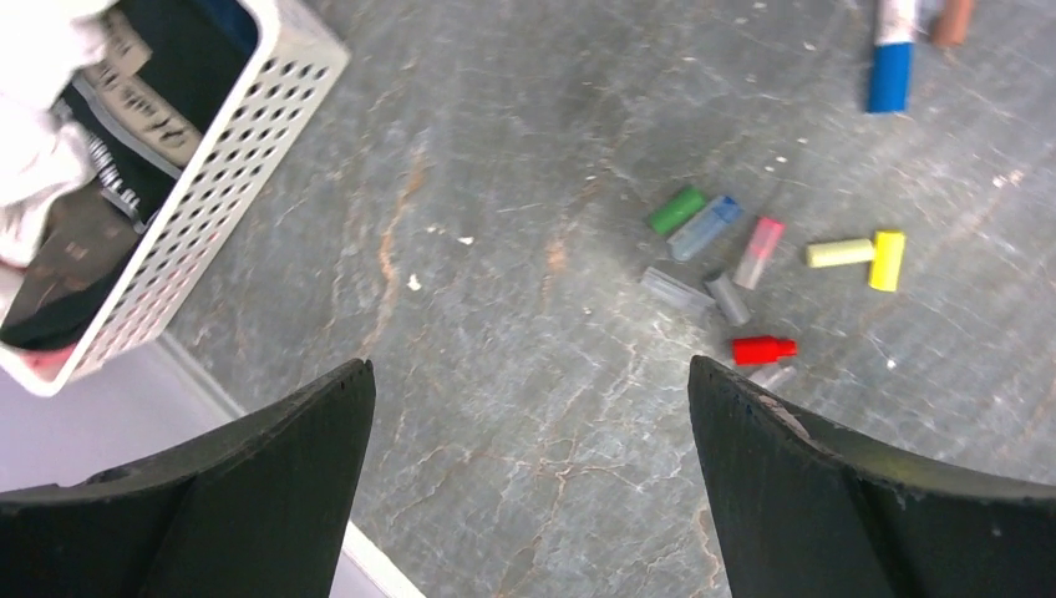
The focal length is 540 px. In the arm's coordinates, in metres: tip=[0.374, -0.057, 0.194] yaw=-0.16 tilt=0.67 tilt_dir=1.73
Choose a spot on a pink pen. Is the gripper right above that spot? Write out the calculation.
Pink pen: pixel (767, 229)
Where the gripper would land: (607, 258)
Error right in the image ≈ 0.087 m
Error up in the image ≈ 0.019 m
Image right, in the arm's axes = (cos(yaw), sin(yaw)) = (cos(-0.16), sin(-0.16)) = (0.987, -0.159)
Image up, in the arm's axes = (-sin(yaw), cos(yaw)) = (0.159, 0.987)
Move = error right × image right + error up × image up = 0.087 × (0.987, -0.159) + 0.019 × (0.159, 0.987) = (0.089, 0.005) m
New position = tip + move = (0.374, -0.057) + (0.089, 0.005) = (0.463, -0.052) m
Length of the move = √(0.089² + 0.005²) = 0.089 m
Lined up (within 0.02 m)? 0.089 ≥ 0.02, so no
